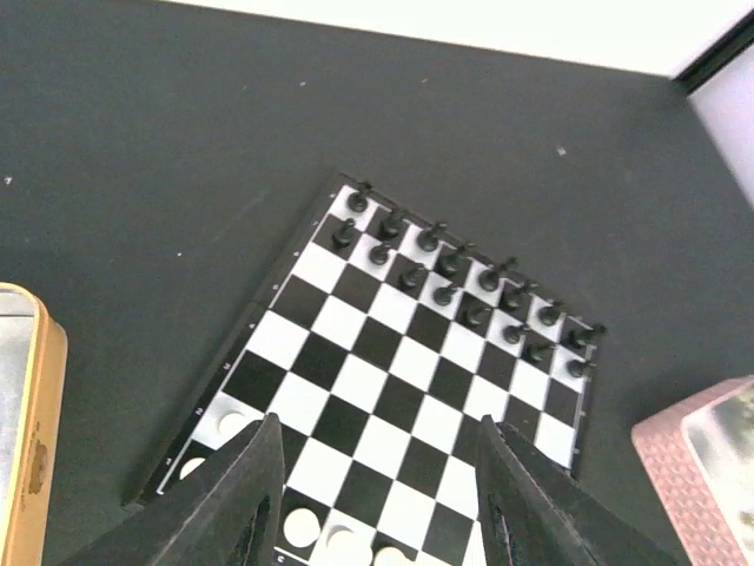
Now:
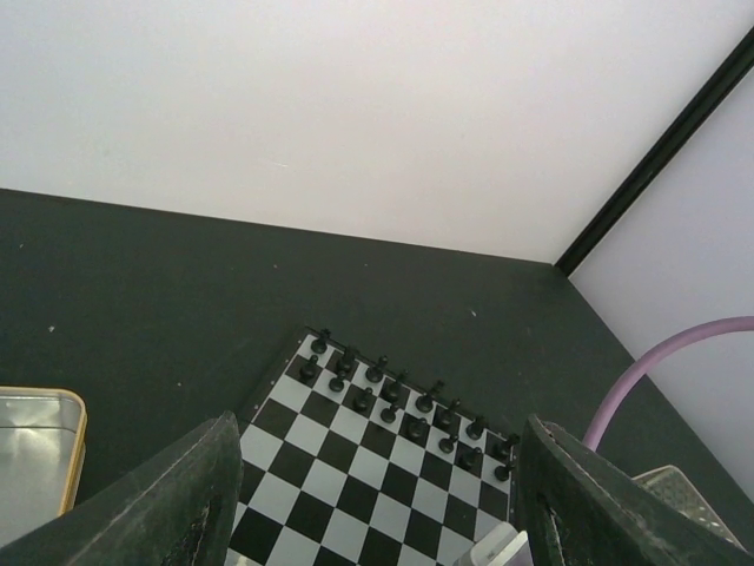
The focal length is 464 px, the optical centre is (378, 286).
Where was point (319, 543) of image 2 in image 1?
[351, 456]
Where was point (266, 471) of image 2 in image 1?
[288, 370]
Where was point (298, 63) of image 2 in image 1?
out of view
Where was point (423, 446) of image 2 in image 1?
[483, 335]
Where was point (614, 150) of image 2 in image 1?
out of view
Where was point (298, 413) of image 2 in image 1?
[329, 294]
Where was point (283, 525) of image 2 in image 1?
[308, 436]
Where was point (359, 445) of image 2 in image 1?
[404, 335]
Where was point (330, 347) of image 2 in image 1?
[372, 203]
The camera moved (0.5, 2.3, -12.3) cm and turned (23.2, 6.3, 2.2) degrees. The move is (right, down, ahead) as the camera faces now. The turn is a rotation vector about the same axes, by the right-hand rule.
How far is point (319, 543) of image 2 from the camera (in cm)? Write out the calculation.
In image 1: (351, 456)
Lens distortion: small
Without the rotation = (351, 456) rotated by (-23.2, -6.3, -2.2) degrees = (296, 731)
Shift in y = 731 - 543 = 188 px
Pixels from centre = 731 - 286 = 445 px
Depth = (focal length × move down - pixels from centre × move ahead) / shift = (464 × 2.3 - 445 × (-12.3)) / 188 = (1067.2 - (-5473.5)) / 188 = 6540.7 / 188 = 34.8 cm
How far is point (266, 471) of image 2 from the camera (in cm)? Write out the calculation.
In image 1: (288, 370)
Lens distortion: small
Without the rotation = (288, 370) rotated by (-23.2, -6.3, -2.2) degrees = (219, 605)
Shift in y = 605 - 471 = 134 px
Pixels from centre = 605 - 286 = 319 px
Depth = (focal length × move down - pixels from centre × move ahead) / shift = (464 × 2.3 - 319 × (-12.3)) / 134 = (1067.2 - (-3923.7)) / 134 = 4990.9 / 134 = 37.2 cm
